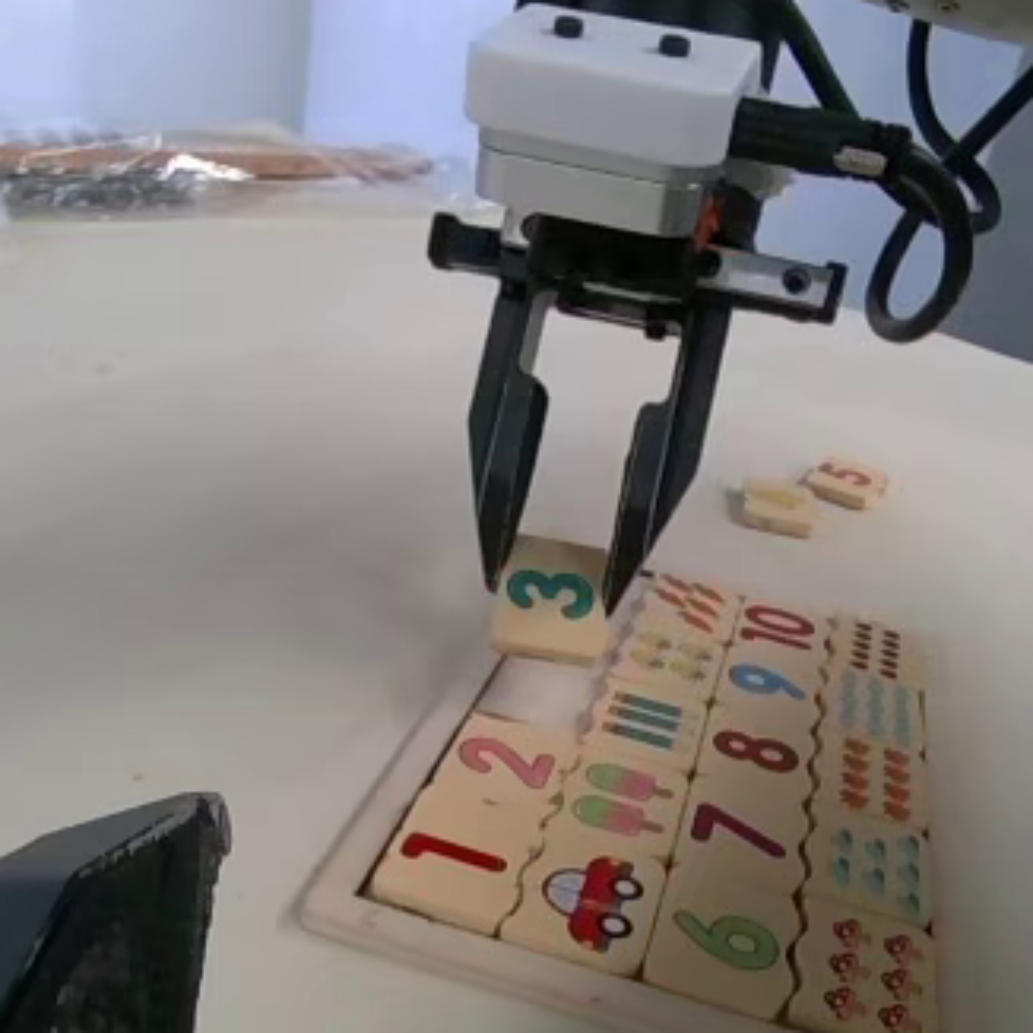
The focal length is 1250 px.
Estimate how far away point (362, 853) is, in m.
0.249
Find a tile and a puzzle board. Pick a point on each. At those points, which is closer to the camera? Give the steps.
Tile: pixel (546, 597), depth ~ 32.2 cm
Puzzle board: pixel (667, 844), depth ~ 26.6 cm
Compare the depths: 26.6 < 32.2
Answer: puzzle board
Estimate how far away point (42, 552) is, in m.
0.331
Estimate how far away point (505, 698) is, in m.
0.307
